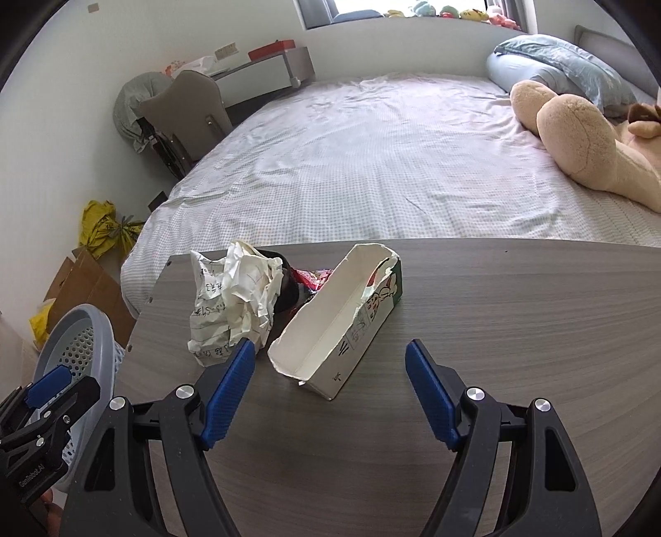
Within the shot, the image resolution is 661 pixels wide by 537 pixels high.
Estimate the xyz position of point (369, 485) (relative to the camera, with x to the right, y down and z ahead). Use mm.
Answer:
(20, 105, 94)

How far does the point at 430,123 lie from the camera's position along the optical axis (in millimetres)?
527

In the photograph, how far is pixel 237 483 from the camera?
0.341ft

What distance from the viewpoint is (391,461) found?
0.329 feet

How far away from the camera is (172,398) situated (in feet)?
0.211

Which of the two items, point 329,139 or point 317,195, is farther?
point 329,139

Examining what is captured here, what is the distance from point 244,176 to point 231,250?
463 mm

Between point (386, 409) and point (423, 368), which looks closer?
point (423, 368)

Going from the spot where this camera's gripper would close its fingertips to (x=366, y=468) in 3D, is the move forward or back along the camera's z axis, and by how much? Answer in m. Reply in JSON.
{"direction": "back", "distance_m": 0.028}

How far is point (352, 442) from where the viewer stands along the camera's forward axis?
4.39 inches

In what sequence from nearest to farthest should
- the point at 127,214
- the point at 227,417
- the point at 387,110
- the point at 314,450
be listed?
the point at 227,417 → the point at 314,450 → the point at 387,110 → the point at 127,214

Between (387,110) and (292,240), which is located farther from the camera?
(387,110)

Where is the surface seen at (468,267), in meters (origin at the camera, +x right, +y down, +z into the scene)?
(0.095, -0.006, 0.157)

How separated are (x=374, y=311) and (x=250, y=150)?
0.694 meters

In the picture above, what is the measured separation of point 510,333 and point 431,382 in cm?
8.2

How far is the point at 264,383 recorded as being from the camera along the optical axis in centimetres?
14.2

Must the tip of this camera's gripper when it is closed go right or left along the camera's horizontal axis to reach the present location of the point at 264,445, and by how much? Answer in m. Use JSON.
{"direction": "left", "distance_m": 0.039}

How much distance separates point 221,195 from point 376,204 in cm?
35.1

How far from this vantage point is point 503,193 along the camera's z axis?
0.325m

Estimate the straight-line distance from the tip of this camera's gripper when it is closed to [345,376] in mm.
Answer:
18

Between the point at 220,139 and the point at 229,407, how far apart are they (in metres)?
1.259

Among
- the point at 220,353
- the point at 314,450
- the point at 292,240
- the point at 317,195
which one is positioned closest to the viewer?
the point at 314,450

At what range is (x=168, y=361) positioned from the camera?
0.549ft

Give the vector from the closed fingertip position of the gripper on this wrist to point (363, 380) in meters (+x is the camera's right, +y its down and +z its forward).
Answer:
(0.017, 0.021, 0.002)

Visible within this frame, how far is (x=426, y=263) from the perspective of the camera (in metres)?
0.167

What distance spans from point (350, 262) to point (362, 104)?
0.834m

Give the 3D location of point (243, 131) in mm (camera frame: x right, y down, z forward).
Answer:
(-329, -546, 805)
